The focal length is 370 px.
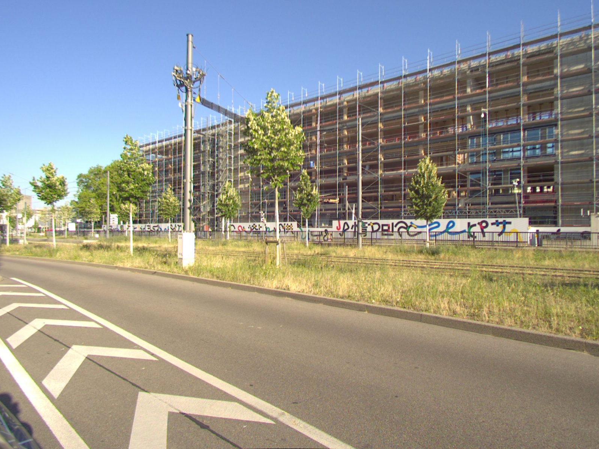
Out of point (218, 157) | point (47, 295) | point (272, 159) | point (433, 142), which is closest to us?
point (47, 295)

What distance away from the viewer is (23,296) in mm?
8268

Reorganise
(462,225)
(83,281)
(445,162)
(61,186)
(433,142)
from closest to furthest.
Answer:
(83,281) → (61,186) → (462,225) → (433,142) → (445,162)

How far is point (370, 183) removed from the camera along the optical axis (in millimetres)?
52107

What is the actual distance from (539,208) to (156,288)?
39.8 meters

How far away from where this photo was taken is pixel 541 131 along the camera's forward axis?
38132 millimetres

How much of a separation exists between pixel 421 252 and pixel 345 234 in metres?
19.6

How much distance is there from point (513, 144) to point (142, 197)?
35797 mm

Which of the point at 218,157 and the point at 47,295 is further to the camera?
the point at 218,157

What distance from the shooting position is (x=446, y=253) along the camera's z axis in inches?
880

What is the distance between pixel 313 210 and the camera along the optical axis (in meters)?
30.9

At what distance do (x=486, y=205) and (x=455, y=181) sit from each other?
759 centimetres

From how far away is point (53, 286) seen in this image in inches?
388

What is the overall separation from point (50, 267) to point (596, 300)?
60.5 feet

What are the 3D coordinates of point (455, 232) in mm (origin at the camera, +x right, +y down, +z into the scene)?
(12860, 644, 31093)

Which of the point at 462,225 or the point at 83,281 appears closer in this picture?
the point at 83,281

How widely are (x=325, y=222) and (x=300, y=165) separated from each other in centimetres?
4131

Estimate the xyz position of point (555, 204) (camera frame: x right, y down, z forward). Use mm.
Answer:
(24271, -1870, 36012)

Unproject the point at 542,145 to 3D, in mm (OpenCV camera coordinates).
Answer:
(24377, -7746, 38071)

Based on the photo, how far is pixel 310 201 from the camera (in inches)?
1208

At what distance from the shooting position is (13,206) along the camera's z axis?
31.1m

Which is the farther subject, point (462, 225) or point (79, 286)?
point (462, 225)

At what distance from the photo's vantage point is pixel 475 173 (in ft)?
140
